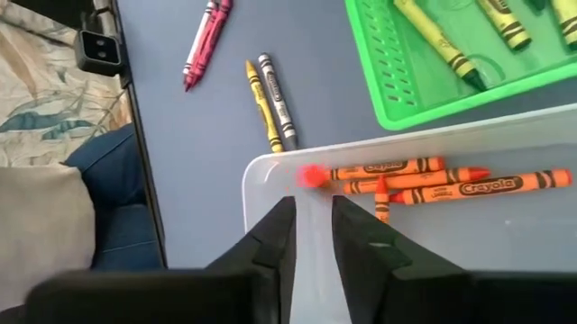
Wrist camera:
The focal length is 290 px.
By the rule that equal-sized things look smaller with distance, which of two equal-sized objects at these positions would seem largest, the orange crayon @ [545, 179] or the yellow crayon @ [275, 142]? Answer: The orange crayon
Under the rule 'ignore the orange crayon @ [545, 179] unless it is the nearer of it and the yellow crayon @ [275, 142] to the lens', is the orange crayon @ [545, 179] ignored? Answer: No
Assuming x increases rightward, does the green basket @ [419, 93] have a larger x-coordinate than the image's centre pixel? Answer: Yes
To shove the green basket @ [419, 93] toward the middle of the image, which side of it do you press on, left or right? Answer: Right
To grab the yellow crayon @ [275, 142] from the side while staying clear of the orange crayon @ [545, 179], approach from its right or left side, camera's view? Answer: Left
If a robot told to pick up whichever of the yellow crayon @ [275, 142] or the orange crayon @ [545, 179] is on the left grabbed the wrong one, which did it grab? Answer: The orange crayon
